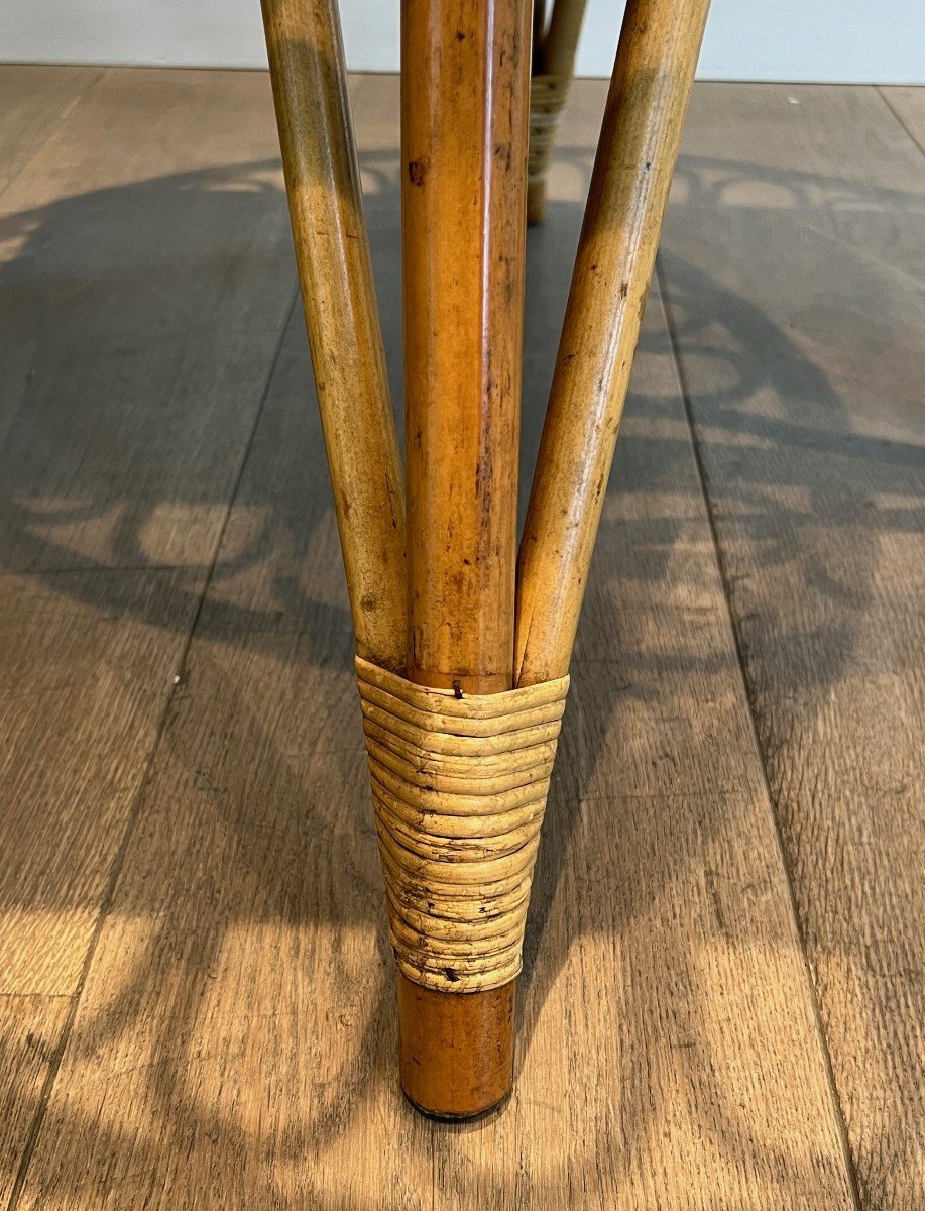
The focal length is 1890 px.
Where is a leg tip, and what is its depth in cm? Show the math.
Location: (455, 1049)
Edge pixels: (449, 993), (464, 1118)
Apparent size = √((464 - 449)² + (1118 - 993)²) = 126 px
Real size ≈ 3.4 cm
Distance from the camera = focal length · real size / apparent size = 1890 · 3.4 / 126 = 51.0 cm
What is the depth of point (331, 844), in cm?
60.5
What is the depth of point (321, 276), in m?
0.49
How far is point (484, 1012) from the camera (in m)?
0.51
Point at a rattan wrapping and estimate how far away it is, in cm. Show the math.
Location: (458, 819)
Edge pixels: (451, 691), (460, 992)
Apparent size = √((460 - 451)² + (992 - 691)²) = 301 px
Real size ≈ 7.8 cm
Distance from the camera = focal length · real size / apparent size = 1890 · 7.8 / 301 = 49.0 cm
